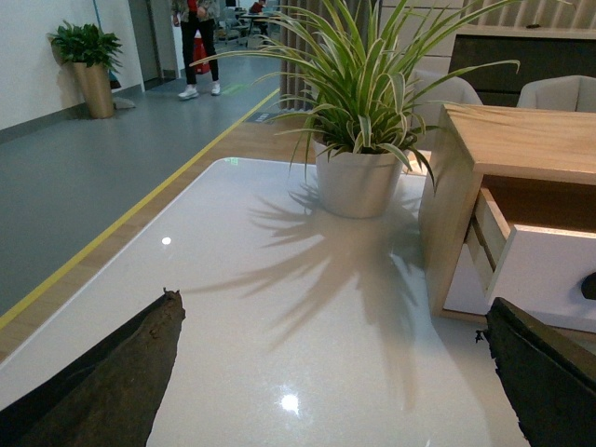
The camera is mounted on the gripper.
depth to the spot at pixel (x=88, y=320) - 45.6 cm
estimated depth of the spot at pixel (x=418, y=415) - 36.1 cm
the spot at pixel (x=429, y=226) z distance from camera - 55.7 cm
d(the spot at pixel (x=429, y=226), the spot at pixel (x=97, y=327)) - 47.1 cm
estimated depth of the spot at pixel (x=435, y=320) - 47.0 cm
